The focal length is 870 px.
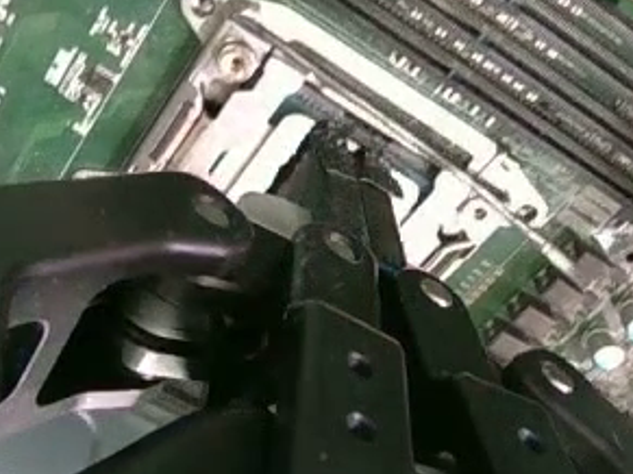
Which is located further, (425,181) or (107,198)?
(425,181)

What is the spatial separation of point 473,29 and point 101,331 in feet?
0.383

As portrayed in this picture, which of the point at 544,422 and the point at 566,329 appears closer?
the point at 544,422

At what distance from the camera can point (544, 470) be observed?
9.0 cm

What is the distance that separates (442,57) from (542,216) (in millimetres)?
52

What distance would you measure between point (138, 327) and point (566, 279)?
5.68 inches

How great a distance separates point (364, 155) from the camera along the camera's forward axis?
156 mm

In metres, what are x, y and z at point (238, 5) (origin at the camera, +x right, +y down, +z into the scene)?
(-0.017, -0.050, 0.187)

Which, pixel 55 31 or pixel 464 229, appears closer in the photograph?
pixel 55 31

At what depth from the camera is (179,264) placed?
10.2 centimetres

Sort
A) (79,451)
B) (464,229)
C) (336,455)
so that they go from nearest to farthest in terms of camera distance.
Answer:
1. (336,455)
2. (464,229)
3. (79,451)

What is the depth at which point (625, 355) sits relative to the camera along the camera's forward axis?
243mm

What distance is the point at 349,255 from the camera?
12.3cm

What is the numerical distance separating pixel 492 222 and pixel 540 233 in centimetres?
1.5

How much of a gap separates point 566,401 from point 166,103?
0.120m

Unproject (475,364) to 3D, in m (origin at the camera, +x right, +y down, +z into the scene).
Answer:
(0.020, 0.016, 0.111)

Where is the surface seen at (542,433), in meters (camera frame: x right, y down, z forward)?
(0.025, 0.022, 0.097)

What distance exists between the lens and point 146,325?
10.8 centimetres

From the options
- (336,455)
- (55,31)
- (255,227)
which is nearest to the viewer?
(336,455)

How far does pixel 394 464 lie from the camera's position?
8.0cm

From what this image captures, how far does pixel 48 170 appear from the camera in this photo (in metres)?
0.211

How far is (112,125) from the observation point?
20.4cm

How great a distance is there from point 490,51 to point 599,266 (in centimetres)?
6.5
